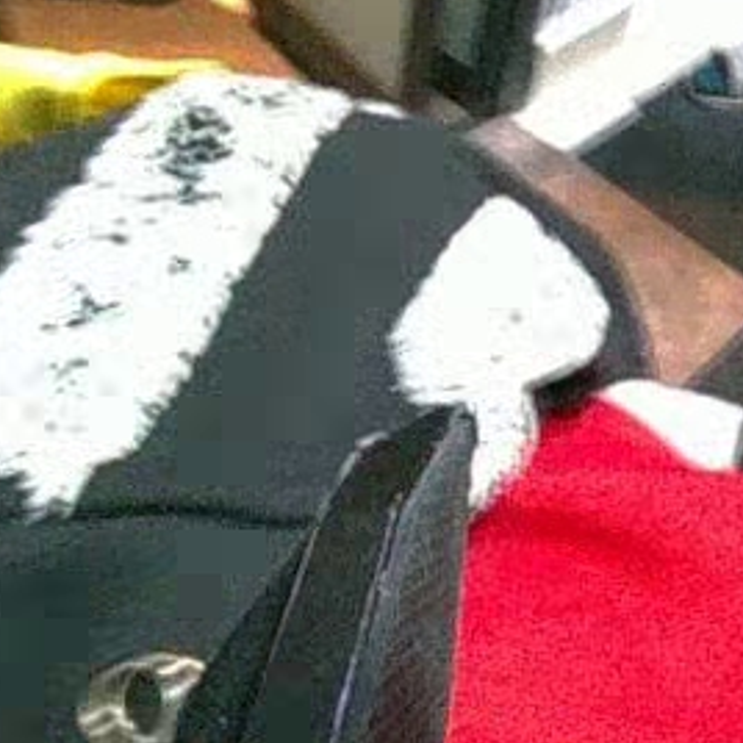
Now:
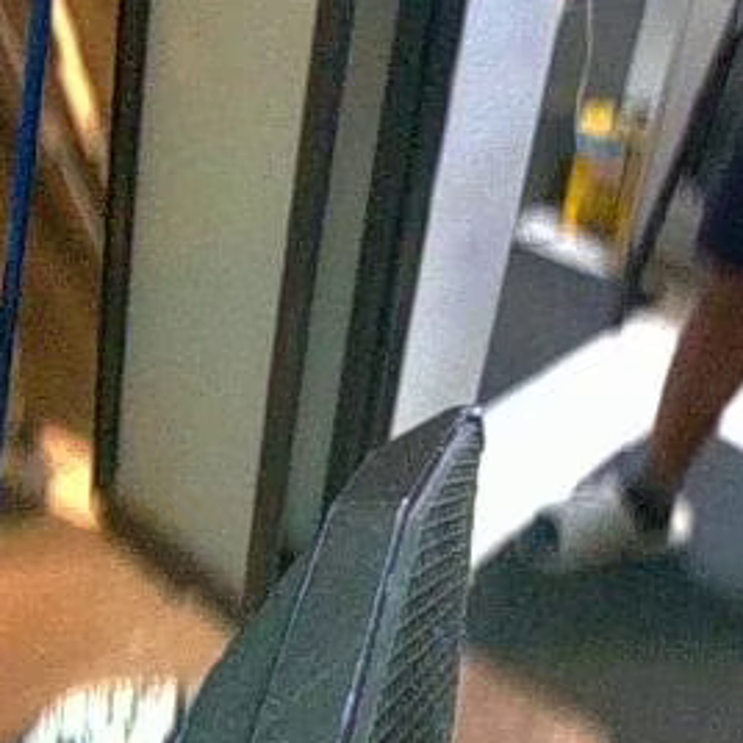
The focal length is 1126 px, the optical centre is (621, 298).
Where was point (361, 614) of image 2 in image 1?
on the gripper
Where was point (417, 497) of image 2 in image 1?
on the gripper
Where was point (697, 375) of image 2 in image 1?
out of view
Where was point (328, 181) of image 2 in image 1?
out of view
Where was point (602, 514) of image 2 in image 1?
out of view
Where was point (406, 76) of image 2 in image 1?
out of view
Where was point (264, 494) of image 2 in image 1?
out of view
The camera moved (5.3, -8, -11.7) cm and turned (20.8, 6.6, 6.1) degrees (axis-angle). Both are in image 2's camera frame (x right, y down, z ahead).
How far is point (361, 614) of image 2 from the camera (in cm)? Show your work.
Same point in image 1: it moves with the camera, so can't triangulate
Depth ≈ 7.9 cm
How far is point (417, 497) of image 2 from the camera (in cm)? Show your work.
Same point in image 1: it moves with the camera, so can't triangulate
Depth ≈ 9.1 cm
